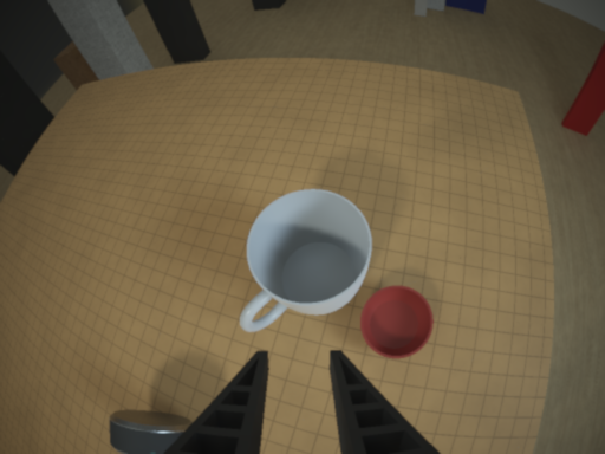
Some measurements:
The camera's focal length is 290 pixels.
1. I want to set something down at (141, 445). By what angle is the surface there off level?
~23°
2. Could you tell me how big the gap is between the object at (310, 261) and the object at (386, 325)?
~0.013 m
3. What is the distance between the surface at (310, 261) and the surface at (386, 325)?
~0.103 m
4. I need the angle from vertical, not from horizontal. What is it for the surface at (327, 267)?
~90°
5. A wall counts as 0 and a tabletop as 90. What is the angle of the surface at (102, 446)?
~90°
